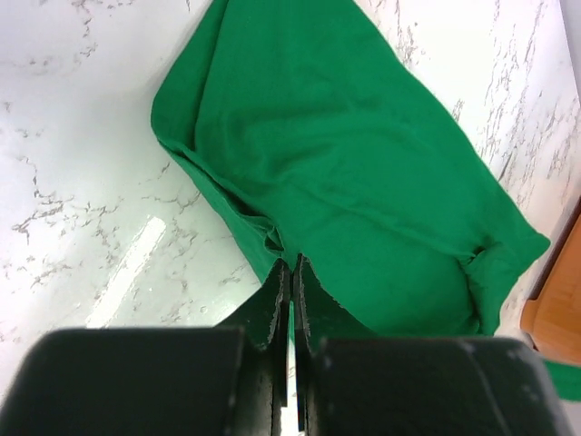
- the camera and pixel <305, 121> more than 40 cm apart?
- No
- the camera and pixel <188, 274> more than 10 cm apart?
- Yes
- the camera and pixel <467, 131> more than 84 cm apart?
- No
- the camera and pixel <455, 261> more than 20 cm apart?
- Yes
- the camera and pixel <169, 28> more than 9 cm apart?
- Yes
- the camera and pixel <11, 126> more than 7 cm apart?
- Yes
